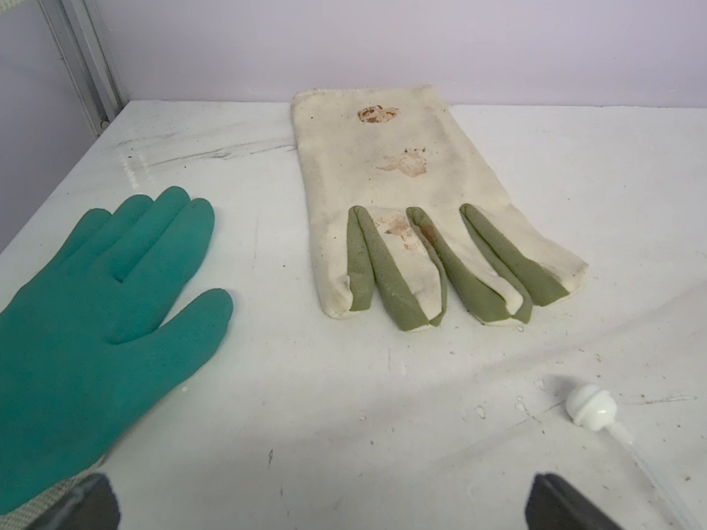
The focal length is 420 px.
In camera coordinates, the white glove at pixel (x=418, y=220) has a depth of 26.6 cm.
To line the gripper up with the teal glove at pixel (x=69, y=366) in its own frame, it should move 12.2 cm to the left and 4.1 cm down.
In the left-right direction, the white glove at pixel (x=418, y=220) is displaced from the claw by 5.8 cm to the right.
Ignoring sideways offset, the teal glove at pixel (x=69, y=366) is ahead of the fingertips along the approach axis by 9.1 cm.
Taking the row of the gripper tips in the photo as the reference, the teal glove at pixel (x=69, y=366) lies above it.
